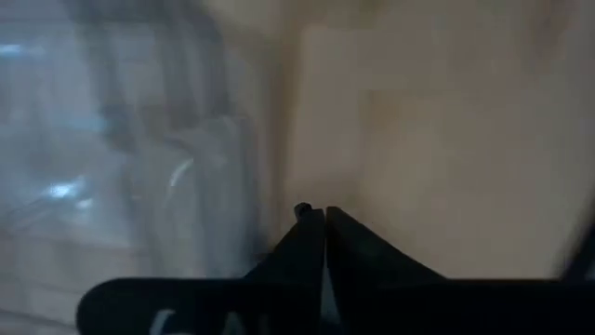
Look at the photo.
Which is the more distant of point (465, 179) and point (29, 134)? Answer: Point (29, 134) is farther.
Give me the direct distance from point (557, 116) to point (449, 263). Answer: The distance is about 11.6 centimeters.
how far away is point (417, 180) from the camera in this shot Answer: Approximately 20.0 centimeters.
I want to know how far point (282, 176) is from the camera. Answer: About 21.7 centimeters from the camera.
how far behind point (509, 107), depth-wise, is point (449, 263)? Answer: It's 3.7 centimeters farther away.
